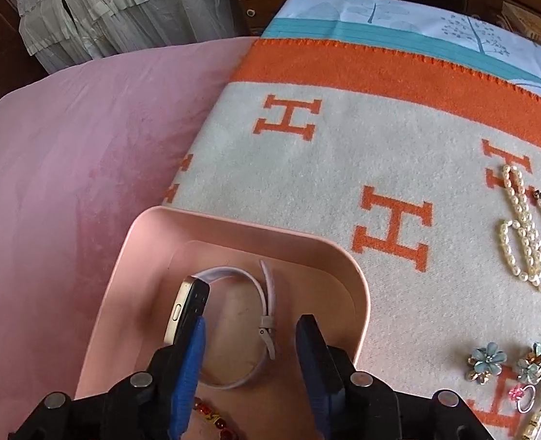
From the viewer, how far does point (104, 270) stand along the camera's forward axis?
359 millimetres

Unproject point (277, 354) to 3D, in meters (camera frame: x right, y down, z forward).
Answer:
(0.004, 0.071, 0.146)

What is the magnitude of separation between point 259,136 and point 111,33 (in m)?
1.415

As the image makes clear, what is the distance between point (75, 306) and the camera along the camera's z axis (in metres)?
0.346

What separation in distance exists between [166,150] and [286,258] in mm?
335

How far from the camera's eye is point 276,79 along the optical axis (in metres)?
0.242

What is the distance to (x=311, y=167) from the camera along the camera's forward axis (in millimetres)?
194

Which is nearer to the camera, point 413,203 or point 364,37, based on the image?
point 413,203

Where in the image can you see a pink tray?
(357, 305)

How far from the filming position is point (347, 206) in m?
0.177

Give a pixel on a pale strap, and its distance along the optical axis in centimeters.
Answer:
(268, 298), 15.7 centimeters

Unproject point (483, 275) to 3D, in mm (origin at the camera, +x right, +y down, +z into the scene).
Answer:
(126, 28, 139)

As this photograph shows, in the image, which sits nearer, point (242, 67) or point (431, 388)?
point (431, 388)

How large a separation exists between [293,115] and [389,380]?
0.625 feet

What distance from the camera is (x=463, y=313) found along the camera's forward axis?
0.439 ft

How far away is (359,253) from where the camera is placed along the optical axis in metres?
0.163

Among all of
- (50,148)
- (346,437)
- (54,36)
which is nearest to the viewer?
(346,437)

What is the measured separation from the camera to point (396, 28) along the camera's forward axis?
0.251 meters

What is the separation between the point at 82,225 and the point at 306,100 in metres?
0.388

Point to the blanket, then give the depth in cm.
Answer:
[396,161], 18.2 cm
